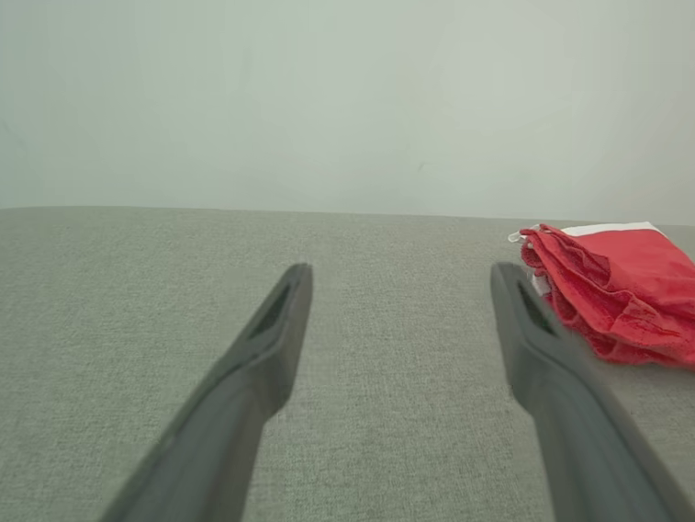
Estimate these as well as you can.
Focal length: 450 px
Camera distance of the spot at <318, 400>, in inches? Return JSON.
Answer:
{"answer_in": 9.7}
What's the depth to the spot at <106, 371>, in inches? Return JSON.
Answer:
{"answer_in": 10.2}
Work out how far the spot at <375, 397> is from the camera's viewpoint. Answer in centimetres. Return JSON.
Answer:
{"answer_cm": 25.0}
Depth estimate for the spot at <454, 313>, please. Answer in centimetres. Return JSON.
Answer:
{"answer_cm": 31.5}
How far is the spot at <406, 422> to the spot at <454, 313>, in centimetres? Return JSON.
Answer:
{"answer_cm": 10.1}
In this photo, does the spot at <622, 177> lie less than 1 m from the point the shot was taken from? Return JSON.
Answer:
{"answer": true}
